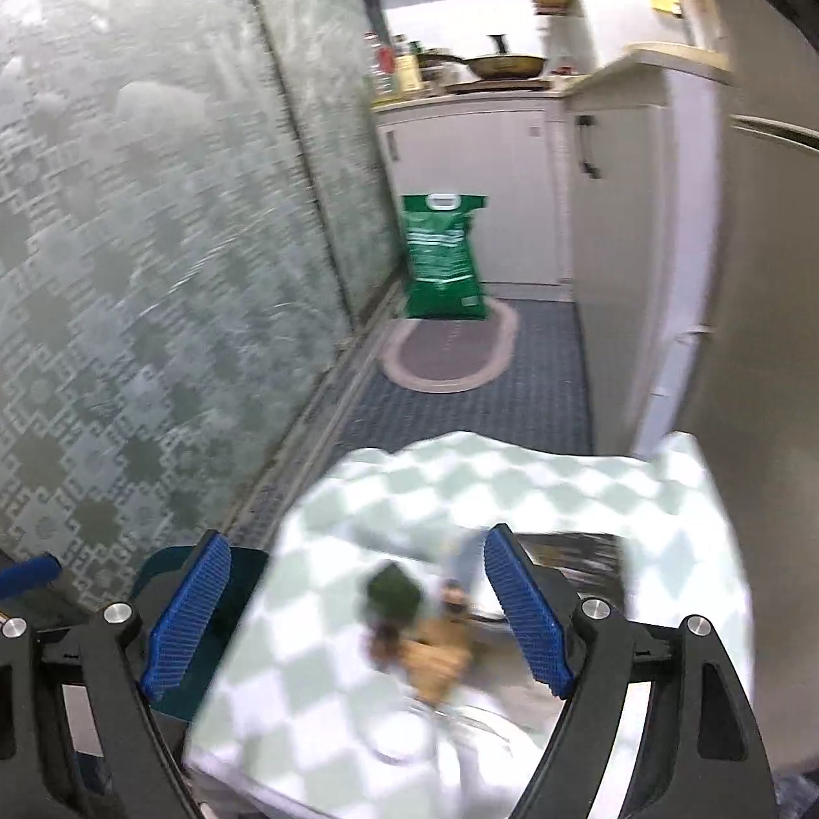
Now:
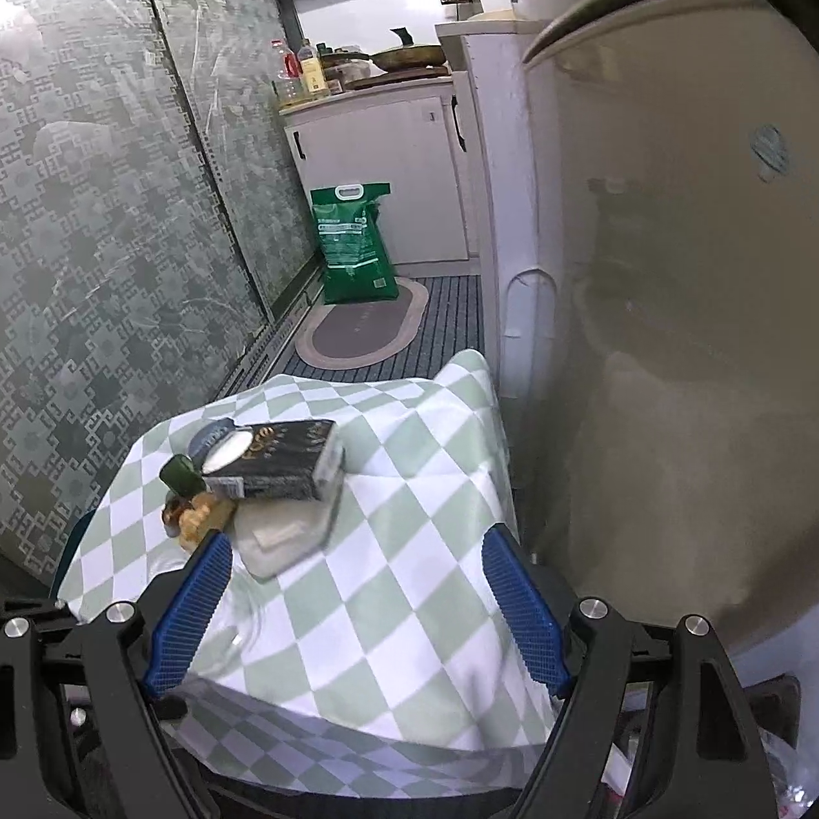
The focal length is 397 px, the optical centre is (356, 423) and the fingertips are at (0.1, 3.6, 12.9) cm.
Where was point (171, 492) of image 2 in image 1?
[375, 610]
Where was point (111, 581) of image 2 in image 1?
[286, 726]
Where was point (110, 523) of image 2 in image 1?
[272, 642]
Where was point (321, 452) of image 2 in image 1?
[618, 581]
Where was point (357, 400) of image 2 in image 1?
[592, 490]
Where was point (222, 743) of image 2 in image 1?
out of view
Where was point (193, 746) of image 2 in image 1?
out of view
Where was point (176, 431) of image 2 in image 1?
[357, 511]
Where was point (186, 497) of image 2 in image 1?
[405, 621]
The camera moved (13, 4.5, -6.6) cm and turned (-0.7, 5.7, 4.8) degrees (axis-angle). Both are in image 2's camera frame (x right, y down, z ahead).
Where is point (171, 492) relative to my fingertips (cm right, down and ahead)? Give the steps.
Match in image 1: (375, 610)
Lens distortion: too large to triangulate
Depth by eye ≈ 26.6 cm
Right of the camera ≈ -13.6 cm
Down from the camera ≈ 5.1 cm
Offset = (right, down, depth) - fingertips = (-13.6, 5.1, 26.6) - (0.1, 3.6, 12.9) = (-13.7, 1.5, 13.7) cm
Is that point where the fingertips would close? no
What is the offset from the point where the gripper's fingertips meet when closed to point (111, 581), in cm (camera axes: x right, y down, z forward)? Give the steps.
Match in image 1: (286, 726)
Lens distortion: too large to triangulate
Depth by eye ≈ 21.5 cm
Right of the camera ≈ -16.5 cm
Down from the camera ≈ 10.6 cm
Offset = (right, down, depth) - fingertips = (-16.5, 10.6, 21.5) - (0.1, 3.6, 12.9) = (-16.6, 7.0, 8.6) cm
Is that point where the fingertips would close? no
